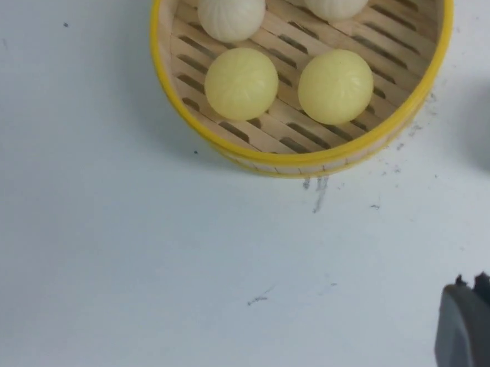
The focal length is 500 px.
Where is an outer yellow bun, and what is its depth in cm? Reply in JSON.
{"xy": [337, 75], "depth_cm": 37.0}
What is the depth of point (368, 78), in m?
0.38
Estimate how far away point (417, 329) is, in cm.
39.6
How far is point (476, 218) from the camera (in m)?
0.40
